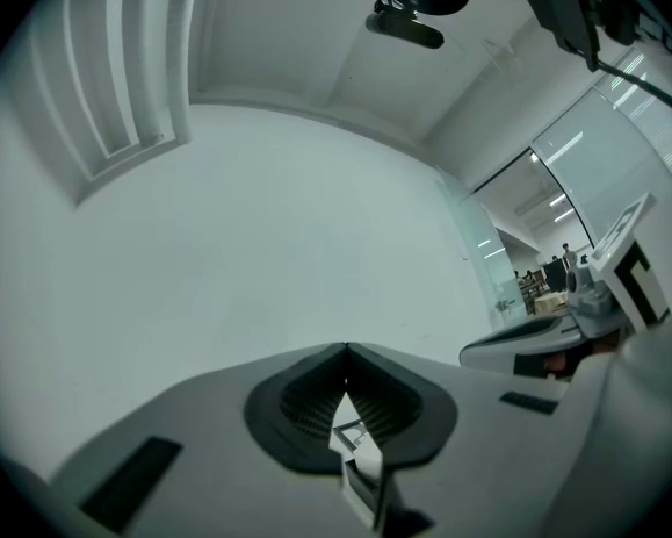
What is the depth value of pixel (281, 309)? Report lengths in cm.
about 49.7 cm
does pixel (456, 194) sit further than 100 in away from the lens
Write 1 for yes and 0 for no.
0
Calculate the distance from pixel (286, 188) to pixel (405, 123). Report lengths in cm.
about 179.7 cm
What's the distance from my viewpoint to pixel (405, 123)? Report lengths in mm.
about 1474 mm
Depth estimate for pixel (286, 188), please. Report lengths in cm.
about 62.5 cm
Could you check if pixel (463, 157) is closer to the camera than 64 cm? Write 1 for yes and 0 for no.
0
